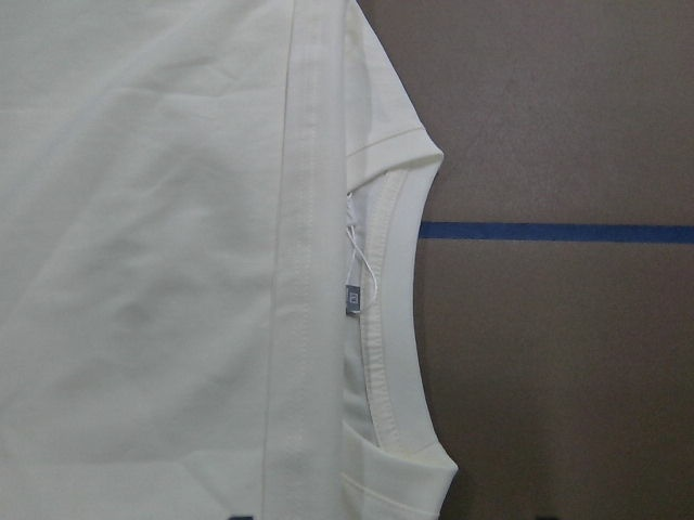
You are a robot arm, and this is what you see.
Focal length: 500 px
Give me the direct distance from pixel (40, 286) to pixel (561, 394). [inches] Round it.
11

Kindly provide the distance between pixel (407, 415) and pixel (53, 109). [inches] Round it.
11

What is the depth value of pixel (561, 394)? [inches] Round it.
10

